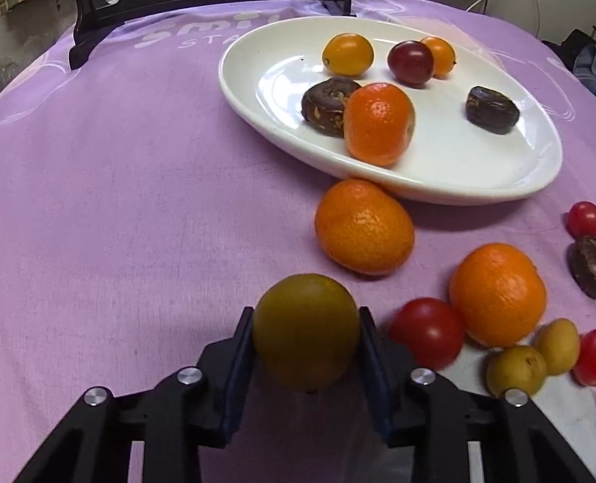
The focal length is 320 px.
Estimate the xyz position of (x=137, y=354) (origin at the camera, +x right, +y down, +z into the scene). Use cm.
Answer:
(-6.7, 4.7, 11.5)

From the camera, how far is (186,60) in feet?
0.81

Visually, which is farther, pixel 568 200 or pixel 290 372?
pixel 568 200

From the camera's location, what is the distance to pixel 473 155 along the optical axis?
0.18 metres

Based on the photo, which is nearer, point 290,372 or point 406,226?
point 290,372

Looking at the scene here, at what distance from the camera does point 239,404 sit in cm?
8.0

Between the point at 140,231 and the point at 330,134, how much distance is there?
0.12m

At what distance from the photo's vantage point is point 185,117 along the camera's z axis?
199mm

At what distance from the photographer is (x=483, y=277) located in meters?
0.10

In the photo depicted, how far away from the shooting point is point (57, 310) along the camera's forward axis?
0.12 meters

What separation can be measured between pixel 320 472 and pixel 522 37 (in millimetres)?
655

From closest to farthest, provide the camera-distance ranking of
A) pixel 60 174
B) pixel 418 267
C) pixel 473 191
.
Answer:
pixel 473 191 < pixel 418 267 < pixel 60 174

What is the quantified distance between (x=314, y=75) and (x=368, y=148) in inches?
4.83

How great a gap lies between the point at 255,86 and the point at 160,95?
8.0cm

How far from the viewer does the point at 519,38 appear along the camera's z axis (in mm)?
365

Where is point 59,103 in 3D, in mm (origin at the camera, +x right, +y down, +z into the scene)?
(-227, -129, 217)

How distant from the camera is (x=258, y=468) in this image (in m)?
0.09
